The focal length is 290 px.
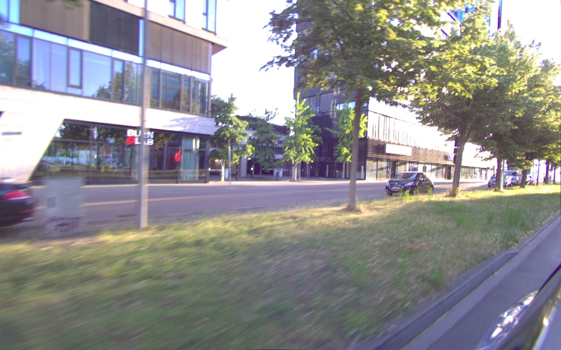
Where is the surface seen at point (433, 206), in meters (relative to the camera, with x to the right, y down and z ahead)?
(5.71, 1.21, 10.59)

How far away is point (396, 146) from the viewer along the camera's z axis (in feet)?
120

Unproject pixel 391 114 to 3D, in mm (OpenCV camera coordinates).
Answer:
(14574, -7070, 36920)

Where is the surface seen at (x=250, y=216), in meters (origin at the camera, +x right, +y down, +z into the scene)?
(-0.70, 1.13, 7.67)

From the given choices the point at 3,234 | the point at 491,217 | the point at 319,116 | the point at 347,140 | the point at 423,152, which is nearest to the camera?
the point at 3,234

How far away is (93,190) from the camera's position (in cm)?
1352

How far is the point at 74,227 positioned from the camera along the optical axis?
665 cm

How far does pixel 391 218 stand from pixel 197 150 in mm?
15836

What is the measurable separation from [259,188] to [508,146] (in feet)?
55.2

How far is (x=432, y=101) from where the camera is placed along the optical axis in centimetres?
1542

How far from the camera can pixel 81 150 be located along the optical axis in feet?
51.4

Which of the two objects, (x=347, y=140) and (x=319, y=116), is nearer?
(x=347, y=140)

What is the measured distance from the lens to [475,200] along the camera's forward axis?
1359cm

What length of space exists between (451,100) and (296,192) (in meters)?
9.14

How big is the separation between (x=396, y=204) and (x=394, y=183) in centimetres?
641

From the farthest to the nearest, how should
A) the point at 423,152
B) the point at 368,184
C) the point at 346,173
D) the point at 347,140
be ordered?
the point at 423,152, the point at 346,173, the point at 347,140, the point at 368,184

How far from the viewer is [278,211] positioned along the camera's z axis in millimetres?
8739

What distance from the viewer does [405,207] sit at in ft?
33.7

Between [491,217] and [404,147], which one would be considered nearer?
[491,217]

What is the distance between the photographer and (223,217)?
7505mm

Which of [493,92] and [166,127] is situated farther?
[166,127]

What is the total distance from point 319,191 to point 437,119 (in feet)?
24.8

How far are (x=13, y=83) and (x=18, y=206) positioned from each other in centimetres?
1211
